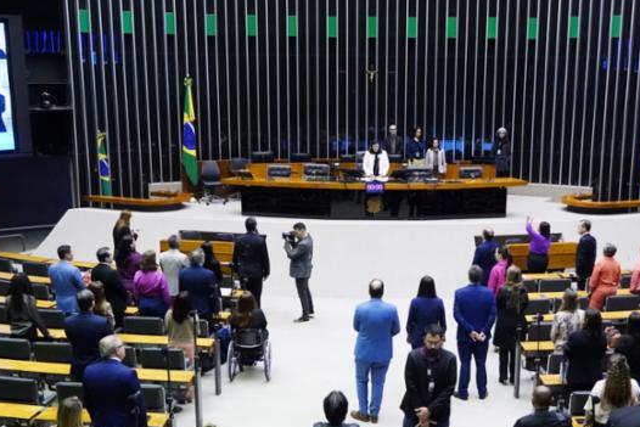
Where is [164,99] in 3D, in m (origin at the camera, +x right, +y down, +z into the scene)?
(-3.33, -2.46, 18.64)

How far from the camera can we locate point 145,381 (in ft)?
24.5

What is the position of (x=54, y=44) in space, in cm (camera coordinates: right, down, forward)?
(-524, -333, 1731)

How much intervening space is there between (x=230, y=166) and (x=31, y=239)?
434 cm

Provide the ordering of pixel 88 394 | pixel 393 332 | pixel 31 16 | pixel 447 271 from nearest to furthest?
pixel 88 394 < pixel 393 332 < pixel 447 271 < pixel 31 16

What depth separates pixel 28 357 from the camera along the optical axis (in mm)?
8346

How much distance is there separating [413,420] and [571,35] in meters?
14.0

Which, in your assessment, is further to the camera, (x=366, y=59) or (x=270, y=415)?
(x=366, y=59)

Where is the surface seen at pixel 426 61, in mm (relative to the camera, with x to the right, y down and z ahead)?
(2469, -3495, 19430)

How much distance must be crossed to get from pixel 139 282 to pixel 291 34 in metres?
11.1

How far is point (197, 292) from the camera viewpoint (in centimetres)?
924

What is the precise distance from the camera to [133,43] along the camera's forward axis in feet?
59.6

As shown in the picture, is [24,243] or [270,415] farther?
[24,243]

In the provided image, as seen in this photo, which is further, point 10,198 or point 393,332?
point 10,198

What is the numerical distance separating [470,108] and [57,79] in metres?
8.93

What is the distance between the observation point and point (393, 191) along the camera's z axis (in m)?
14.4

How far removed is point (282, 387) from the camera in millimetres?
8978

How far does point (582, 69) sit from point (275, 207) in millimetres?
7896

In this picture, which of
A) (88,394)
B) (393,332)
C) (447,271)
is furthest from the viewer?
(447,271)

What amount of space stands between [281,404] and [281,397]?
0.20 metres

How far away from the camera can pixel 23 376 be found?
25.8 ft

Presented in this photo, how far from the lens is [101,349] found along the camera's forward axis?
6.11 metres

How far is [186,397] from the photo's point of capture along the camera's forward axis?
8019mm
